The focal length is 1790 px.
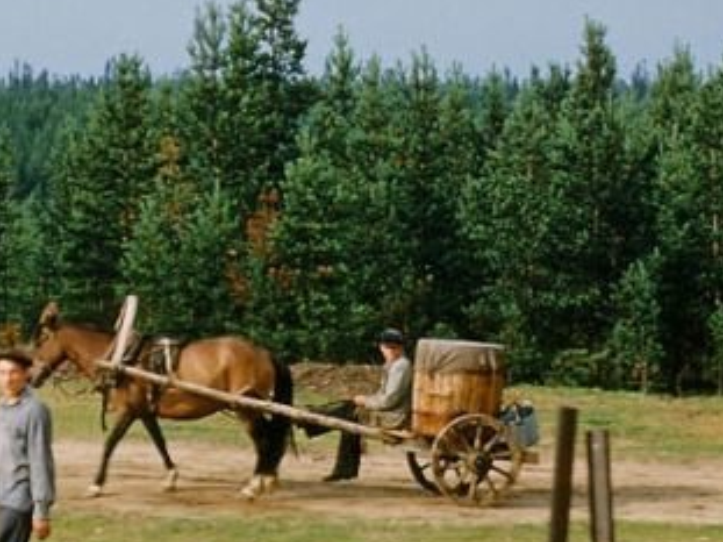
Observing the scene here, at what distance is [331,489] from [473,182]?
98.4 feet

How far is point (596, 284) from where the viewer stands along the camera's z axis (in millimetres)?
49075

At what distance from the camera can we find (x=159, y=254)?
4907cm

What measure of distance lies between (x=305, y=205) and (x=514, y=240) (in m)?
5.96

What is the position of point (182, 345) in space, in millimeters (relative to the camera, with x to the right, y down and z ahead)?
(-2131, 886, 21256)

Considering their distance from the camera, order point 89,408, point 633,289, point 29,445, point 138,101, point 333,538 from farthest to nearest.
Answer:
point 138,101, point 633,289, point 89,408, point 333,538, point 29,445

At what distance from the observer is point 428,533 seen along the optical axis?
1852 centimetres

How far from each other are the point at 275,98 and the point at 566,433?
45009mm

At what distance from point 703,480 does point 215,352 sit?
7313mm

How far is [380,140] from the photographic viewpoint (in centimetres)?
5259

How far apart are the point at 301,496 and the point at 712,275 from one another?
30705 mm

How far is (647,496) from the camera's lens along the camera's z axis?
885 inches

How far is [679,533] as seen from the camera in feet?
62.9

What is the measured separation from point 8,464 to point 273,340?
36414 millimetres

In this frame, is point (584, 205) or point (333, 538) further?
point (584, 205)

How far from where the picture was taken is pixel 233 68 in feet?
185

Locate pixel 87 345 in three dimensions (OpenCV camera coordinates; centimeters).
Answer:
(-327, 89, 2124)

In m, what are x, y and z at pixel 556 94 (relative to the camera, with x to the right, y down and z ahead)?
(7.74, -7.04, 71.65)

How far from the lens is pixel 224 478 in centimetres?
2304

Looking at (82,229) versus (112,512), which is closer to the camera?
(112,512)

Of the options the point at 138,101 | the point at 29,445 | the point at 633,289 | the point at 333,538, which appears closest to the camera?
the point at 29,445

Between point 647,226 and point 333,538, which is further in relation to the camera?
point 647,226

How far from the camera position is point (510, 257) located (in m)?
50.0
